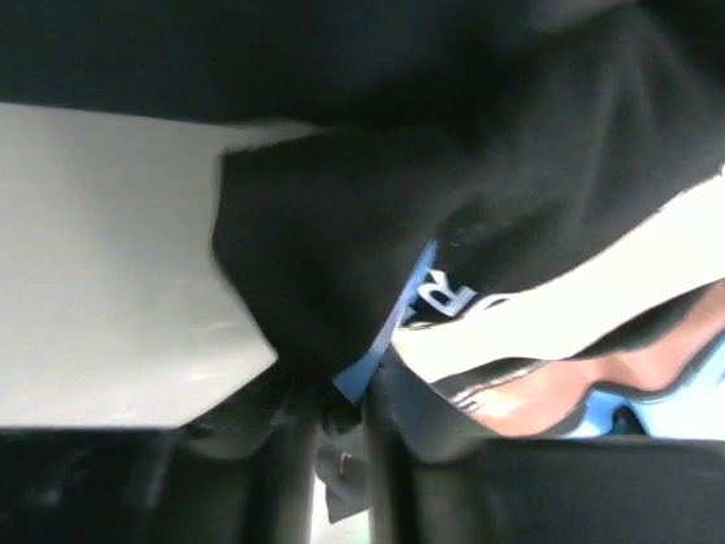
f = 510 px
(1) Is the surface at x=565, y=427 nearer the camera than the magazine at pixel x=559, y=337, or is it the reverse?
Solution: The magazine at pixel x=559, y=337
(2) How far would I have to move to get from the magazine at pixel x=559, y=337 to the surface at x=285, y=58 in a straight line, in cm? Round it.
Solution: 12 centimetres
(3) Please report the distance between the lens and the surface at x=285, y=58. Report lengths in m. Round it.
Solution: 0.09 metres
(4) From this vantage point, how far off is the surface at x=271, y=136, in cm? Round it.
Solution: 10 centimetres
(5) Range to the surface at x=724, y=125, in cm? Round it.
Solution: 12 centimetres
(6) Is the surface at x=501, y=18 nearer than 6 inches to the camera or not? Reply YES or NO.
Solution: YES
